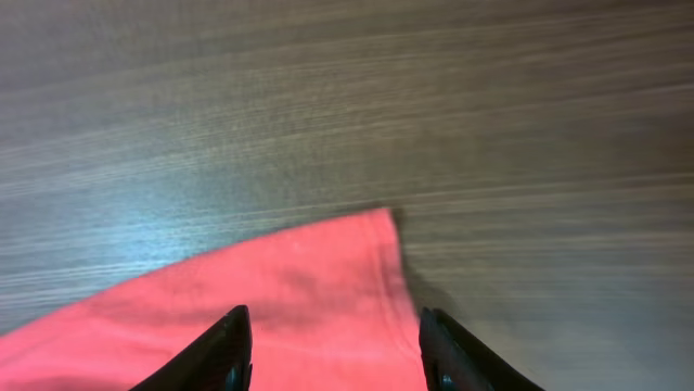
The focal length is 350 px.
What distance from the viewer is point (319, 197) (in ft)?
0.666

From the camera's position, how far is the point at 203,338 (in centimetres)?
7.3

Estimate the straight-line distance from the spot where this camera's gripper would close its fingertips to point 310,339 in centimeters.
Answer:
10.8

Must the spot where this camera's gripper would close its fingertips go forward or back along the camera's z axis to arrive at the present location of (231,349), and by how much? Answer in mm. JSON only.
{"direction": "back", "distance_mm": 19}

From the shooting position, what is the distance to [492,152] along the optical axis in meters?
0.190

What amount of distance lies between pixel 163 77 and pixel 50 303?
16.3 centimetres

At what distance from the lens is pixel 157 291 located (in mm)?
212

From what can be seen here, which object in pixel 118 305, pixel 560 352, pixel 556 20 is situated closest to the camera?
pixel 560 352

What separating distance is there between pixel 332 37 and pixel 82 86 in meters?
0.179

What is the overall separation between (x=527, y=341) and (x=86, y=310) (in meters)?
0.257

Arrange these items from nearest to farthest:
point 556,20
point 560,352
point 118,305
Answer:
point 560,352 → point 556,20 → point 118,305

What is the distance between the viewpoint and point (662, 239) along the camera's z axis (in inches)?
6.72

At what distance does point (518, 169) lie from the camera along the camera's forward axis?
0.612 feet

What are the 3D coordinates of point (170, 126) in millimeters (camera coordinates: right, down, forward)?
(-112, -44, 227)

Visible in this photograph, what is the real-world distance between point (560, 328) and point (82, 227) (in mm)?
286

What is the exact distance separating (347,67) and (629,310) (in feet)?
0.638

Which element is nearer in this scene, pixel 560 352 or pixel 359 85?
pixel 560 352

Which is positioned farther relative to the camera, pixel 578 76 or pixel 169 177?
pixel 169 177

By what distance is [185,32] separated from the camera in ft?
0.772

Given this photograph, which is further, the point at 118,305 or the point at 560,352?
the point at 118,305

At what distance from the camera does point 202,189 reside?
0.216 metres

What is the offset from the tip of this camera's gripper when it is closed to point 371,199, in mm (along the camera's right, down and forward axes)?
(16, -32, 103)

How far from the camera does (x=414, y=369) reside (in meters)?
0.181

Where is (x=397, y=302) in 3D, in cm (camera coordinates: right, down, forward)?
(2.9, 5.8, 18.7)

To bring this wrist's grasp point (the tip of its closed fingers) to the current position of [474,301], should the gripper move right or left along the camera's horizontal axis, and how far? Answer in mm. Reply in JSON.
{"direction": "right", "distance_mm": 68}

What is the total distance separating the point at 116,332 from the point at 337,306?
13.9cm

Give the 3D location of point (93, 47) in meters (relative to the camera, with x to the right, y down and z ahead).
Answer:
(-0.177, -0.104, 0.247)
